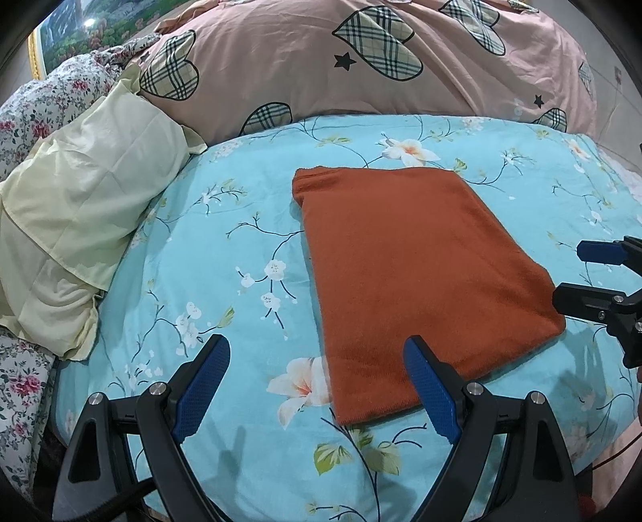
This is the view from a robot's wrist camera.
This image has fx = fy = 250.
Q1. Pixel (336, 154) — depth? Roughly is fine.
A1. 42 cm

Q2. Pixel (189, 121) — depth? Roughly is fine.
A2. 49 cm

Q3. Pixel (387, 278) — depth? Roughly is fine.
A3. 22 cm

Q4. Pixel (420, 82) — depth? Roughly is fine.
A4. 40 cm

Q5. Pixel (417, 427) — depth? Roughly is fine.
A5. 15 cm

Q6. Pixel (440, 345) — depth? Roughly is fine.
A6. 17 cm

Q7. Pixel (440, 345) and pixel (417, 427): distance? Roughly is fine.
A7. 7 cm

Q8. Guess how far pixel (503, 406) is from the lens. Roughly is fine.
A8. 6 cm

